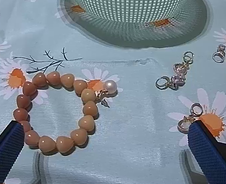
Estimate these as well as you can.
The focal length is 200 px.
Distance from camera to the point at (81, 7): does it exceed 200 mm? yes
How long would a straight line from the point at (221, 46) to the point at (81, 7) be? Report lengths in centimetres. 18 cm
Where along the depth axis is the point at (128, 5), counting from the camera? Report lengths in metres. 0.19 m
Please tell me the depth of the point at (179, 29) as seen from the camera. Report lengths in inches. 9 in
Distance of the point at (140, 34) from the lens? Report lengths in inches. 9 in
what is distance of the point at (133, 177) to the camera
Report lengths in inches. 5 in
